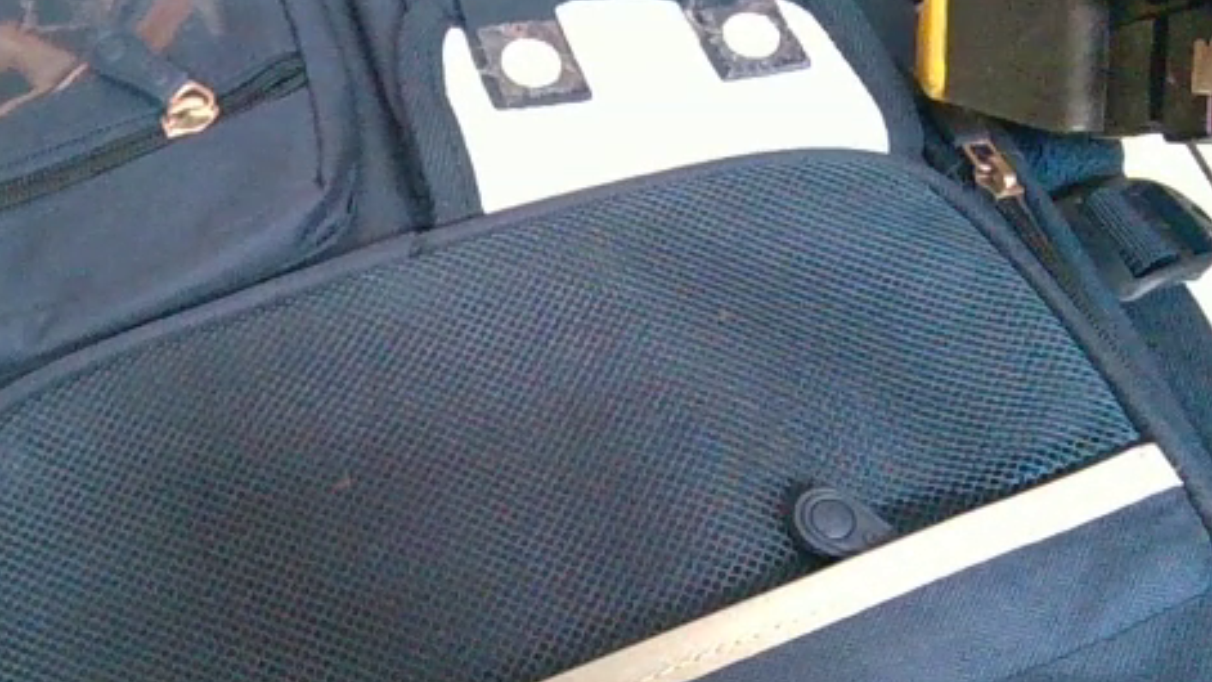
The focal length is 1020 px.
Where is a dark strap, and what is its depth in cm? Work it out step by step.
Location: (1146, 238)
Edges: (1111, 178), (1180, 281)
Span in the image = √((1180 − 1111)² + (281 − 178)²) = 124 px
Actual span ≈ 3.0 cm
Distance = focal length × actual span / span in the image = 1020 × 3.0 / 124 = 24.7 cm
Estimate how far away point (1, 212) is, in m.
0.234
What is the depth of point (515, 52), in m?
0.242
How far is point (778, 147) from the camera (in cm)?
23.8
